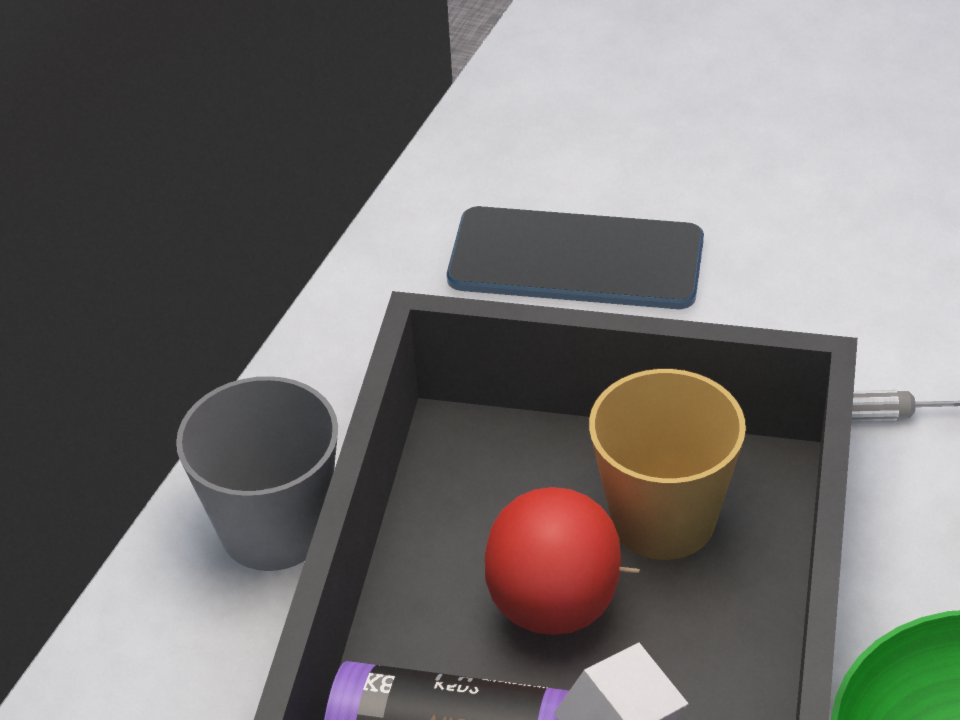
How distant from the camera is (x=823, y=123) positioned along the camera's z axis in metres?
1.298

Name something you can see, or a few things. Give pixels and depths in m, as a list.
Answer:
- screwdriver (889, 405): 1.093 m
- cup (261, 455): 1.068 m

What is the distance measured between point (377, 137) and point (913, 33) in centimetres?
68.8

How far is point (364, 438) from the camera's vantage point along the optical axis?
1009 mm

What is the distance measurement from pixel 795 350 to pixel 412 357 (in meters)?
0.217

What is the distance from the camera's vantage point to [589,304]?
1183 mm

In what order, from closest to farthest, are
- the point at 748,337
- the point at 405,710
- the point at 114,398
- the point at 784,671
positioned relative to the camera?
the point at 405,710, the point at 784,671, the point at 748,337, the point at 114,398

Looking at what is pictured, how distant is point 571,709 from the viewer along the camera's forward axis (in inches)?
34.49

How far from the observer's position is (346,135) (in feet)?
6.062

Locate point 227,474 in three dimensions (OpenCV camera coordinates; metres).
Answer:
(-0.139, 0.063, 1.062)

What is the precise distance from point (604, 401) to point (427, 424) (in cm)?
13.7

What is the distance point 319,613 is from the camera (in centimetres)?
93.8

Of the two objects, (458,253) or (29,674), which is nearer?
(29,674)

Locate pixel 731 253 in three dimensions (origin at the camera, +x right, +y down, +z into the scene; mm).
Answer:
(158, -67, 1210)

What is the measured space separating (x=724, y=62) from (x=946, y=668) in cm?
53.8

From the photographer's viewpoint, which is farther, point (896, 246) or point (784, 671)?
point (896, 246)

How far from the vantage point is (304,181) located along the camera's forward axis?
5.863ft

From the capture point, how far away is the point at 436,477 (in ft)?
3.556
